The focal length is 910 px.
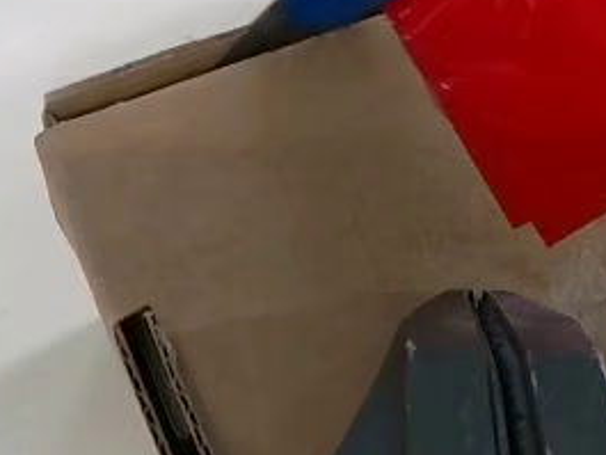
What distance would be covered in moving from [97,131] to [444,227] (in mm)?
46

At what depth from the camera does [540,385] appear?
0.239 ft

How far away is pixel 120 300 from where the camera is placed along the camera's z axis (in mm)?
108

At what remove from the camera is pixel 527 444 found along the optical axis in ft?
0.216

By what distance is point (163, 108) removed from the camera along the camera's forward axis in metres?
0.119

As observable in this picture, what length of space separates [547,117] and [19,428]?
0.096 metres

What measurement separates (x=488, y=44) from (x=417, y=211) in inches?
1.13

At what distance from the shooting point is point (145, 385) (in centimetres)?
10.4

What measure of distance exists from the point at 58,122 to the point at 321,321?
4.7 cm

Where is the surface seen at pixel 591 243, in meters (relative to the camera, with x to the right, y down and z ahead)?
(0.035, 0.002, 0.108)

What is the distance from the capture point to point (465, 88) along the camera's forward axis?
0.119 m

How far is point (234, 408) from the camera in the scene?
100 mm

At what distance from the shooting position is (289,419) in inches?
3.86

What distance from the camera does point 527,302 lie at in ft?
0.312

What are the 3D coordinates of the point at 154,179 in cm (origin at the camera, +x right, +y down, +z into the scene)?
(-1.8, -0.6, 11.4)

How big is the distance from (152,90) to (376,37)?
31mm

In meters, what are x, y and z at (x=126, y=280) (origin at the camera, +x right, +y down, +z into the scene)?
(-0.020, 0.006, 0.109)

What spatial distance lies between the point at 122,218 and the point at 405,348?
0.045 meters
